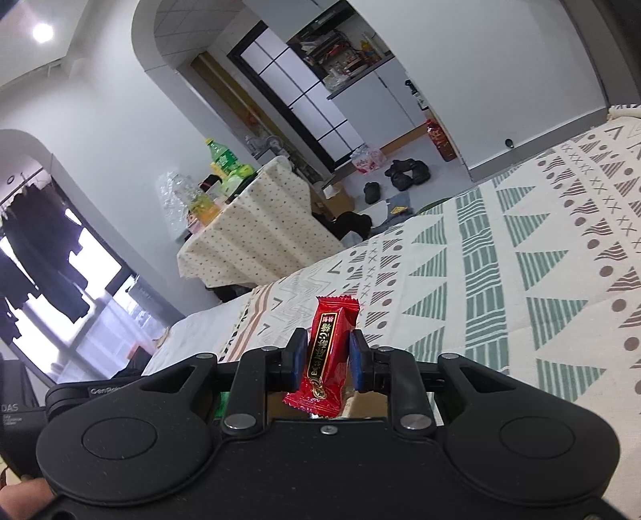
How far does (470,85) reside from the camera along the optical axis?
106.6 centimetres

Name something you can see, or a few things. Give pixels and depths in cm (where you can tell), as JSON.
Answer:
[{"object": "bedspread", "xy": [521, 280], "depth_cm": 30.1}, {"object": "cardboard box", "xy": [353, 404]}, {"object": "red snack packet", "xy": [327, 352], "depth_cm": 12.8}, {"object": "dotted cloth", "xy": [248, 224], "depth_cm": 91.1}]

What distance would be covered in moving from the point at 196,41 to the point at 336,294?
10.385ft

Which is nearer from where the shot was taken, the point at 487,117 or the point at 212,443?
the point at 212,443

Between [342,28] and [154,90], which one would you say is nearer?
[154,90]

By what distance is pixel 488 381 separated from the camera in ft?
0.234

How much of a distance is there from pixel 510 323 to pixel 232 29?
3548 mm

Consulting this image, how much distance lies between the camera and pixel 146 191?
154.2cm

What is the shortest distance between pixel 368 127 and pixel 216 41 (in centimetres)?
206.3

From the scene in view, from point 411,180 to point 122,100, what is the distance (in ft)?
6.223

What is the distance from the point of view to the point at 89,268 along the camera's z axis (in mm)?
2162

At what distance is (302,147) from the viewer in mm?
3206

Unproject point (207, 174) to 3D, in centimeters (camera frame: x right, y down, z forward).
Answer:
(-75.2, -55.1, 169.8)

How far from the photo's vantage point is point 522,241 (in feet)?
1.113

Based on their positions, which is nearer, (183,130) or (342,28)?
(183,130)

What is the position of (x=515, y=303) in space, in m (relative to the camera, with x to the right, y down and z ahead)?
(0.210, 0.046, 0.288)

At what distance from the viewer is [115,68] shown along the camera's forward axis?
1214 millimetres

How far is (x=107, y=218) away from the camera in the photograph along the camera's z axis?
1.374m
